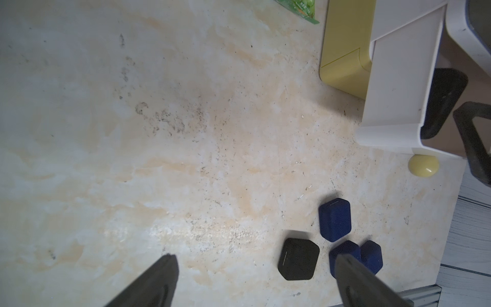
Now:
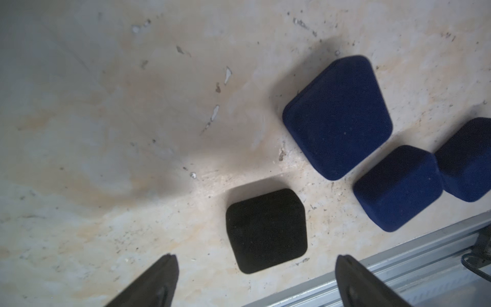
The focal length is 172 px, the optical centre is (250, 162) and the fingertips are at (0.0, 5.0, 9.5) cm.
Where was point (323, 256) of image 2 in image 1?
[306, 295]
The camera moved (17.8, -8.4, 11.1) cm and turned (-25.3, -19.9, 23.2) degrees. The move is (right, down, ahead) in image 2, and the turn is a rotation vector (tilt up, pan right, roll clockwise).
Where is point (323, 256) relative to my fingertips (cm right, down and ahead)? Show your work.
Match in image 1: (306, 295)
Lens distortion: small
With the camera's turn undone = (306, 295) rotated by (25.3, 19.9, -23.2) degrees = (401, 174)
Disparity in y = 174 - 256 = -82 px
Pixels from centre = 174 - 162 = 12 px
Depth = (focal length * move down - pixels from centre * move ahead) / disparity = (172 * (-8.4) - 12 * 11.1) / (-82) = (-1444.8 - 133.2) / (-82) = -1578 / (-82) = 19.2 cm
Right of the camera ≈ 8.1 cm
Down from the camera ≈ 9.8 cm
Offset = (right, down, depth) - fingertips = (8.1, 9.8, 19.2) - (0.0, 5.0, 9.5) = (8.1, 4.8, 9.7) cm
Would closing now pinch that exact spot? no
